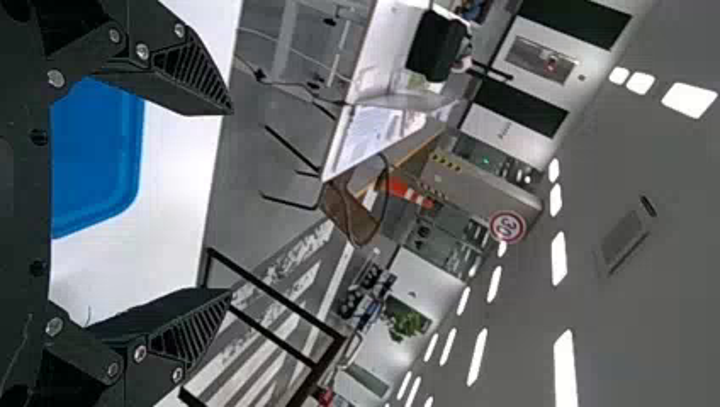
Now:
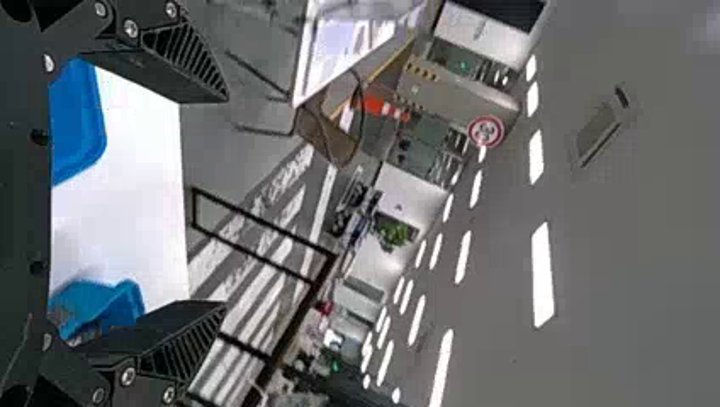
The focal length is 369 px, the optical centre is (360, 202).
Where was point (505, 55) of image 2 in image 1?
[528, 155]
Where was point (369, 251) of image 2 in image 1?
[376, 338]
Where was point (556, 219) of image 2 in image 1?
[580, 327]
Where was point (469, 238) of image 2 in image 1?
[485, 336]
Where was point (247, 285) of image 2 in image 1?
[245, 358]
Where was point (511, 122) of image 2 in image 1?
[533, 220]
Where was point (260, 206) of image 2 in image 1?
[273, 276]
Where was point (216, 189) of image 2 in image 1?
[232, 253]
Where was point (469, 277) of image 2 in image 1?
[483, 379]
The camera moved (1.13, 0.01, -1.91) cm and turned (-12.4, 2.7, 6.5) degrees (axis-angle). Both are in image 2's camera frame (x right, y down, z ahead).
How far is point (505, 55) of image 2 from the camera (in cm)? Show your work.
Same point in image 1: (528, 155)
Lens distortion: small
With the camera's turn undone = (528, 155) rotated by (12.4, -2.7, -6.5) degrees = (505, 53)
Parallax in y = 53 - 55 = -2 px, too small to triangulate
Depth ≈ 878.1 cm
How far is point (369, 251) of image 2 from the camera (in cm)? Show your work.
Same point in image 1: (376, 338)
Lens distortion: small
With the camera's turn undone = (376, 338) rotated by (12.4, -2.7, -6.5) degrees = (368, 251)
Parallax in x = 368 - 369 = -1 px, too small to triangulate
Depth ≈ 1047.0 cm
